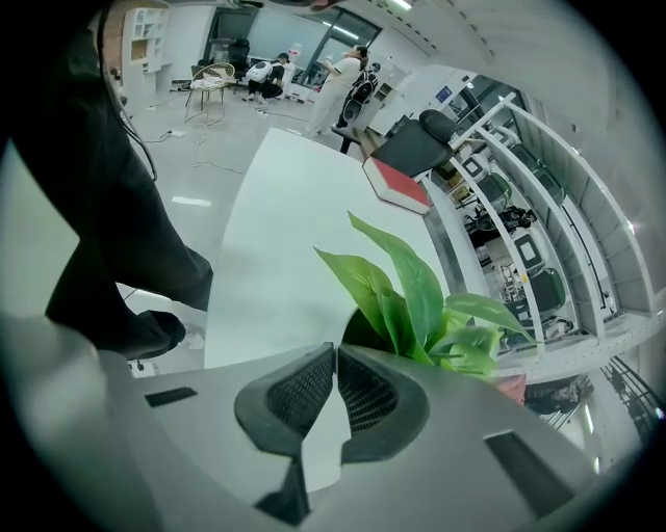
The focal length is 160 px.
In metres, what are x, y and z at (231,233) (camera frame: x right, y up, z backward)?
(-0.160, 0.052, -0.212)

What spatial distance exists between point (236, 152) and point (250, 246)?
184.5 centimetres

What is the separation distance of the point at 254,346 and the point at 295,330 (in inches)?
2.25

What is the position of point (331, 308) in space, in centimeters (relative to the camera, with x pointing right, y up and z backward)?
(-0.7, -6.5, -24.3)

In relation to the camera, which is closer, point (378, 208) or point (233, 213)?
point (233, 213)

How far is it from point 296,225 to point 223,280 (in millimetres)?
151

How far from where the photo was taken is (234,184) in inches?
45.42

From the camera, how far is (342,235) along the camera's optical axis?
31.9 cm

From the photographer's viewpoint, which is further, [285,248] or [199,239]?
[199,239]

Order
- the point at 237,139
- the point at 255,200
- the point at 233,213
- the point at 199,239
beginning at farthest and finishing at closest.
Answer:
1. the point at 237,139
2. the point at 199,239
3. the point at 255,200
4. the point at 233,213

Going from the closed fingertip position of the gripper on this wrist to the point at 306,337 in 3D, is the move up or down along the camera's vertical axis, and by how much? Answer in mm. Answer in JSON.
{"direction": "down", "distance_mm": 46}

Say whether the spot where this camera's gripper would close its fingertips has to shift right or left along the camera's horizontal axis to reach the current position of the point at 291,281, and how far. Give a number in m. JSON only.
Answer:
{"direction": "left", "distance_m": 0.059}

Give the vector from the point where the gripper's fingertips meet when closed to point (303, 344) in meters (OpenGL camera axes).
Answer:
(-0.038, -0.054, -0.095)

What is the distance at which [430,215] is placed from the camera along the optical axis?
81.32 inches

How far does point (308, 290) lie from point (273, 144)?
39.5cm

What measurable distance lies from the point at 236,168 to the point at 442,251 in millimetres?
2555

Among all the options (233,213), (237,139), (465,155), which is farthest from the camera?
(465,155)

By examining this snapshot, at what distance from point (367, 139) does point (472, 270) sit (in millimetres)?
3484

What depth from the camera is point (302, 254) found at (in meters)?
0.26

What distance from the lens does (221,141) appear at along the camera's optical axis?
1.24 metres

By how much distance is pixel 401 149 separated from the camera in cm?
87.1

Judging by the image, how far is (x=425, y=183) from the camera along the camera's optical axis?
1479 mm

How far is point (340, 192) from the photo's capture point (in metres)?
0.38

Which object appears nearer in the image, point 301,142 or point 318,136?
point 301,142

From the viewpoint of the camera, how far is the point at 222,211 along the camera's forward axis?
1026mm

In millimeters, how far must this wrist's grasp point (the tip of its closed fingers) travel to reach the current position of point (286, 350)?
115

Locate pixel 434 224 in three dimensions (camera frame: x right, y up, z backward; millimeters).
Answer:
(1410, 605, -1994)
